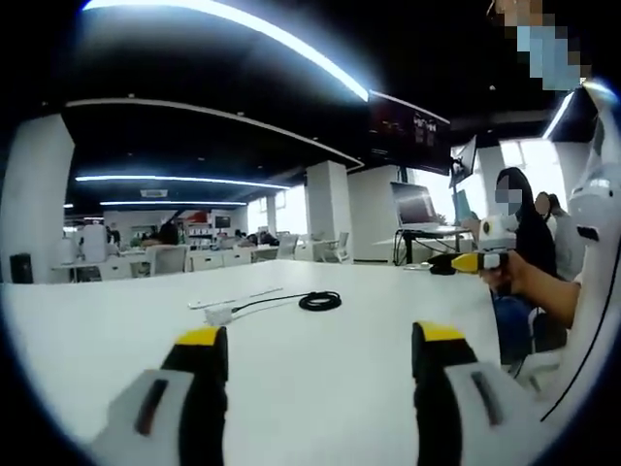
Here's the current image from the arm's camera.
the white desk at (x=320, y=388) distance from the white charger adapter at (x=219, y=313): 0.28m
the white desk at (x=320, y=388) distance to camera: 0.18m
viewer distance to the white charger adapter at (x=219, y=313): 0.37m
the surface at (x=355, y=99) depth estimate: 2.64m
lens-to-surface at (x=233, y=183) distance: 5.51m
